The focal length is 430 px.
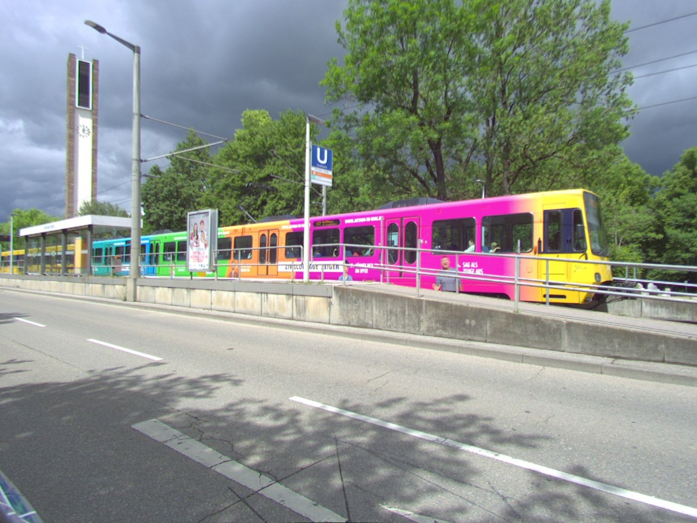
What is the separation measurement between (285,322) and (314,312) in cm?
74

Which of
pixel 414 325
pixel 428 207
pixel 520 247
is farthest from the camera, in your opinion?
pixel 428 207

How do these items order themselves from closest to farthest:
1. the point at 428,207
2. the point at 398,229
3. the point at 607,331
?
the point at 607,331
the point at 428,207
the point at 398,229

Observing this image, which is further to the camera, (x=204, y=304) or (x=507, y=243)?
(x=507, y=243)

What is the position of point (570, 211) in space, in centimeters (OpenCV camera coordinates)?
(593, -130, 1177)

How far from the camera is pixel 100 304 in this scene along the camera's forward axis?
54.1ft

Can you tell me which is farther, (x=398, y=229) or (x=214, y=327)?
(x=398, y=229)

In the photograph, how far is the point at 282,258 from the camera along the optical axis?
1904 cm

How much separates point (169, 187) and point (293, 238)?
16684 mm

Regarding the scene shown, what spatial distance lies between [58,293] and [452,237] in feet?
64.2

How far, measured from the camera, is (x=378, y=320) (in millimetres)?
8787

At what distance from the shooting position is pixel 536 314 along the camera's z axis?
7105mm

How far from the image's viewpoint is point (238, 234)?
2123 cm

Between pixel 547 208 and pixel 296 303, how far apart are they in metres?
7.32

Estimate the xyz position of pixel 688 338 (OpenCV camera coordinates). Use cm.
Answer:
(435, 96, 569)

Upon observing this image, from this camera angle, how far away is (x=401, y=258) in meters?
15.1

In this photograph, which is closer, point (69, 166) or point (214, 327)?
point (214, 327)

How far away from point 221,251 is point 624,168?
21.3 metres

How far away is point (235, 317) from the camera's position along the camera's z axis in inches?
432

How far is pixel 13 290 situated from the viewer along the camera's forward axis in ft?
83.9

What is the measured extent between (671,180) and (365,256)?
5834cm

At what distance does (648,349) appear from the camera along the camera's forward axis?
594cm

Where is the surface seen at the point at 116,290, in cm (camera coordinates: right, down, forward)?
(-933, 114, 1717)
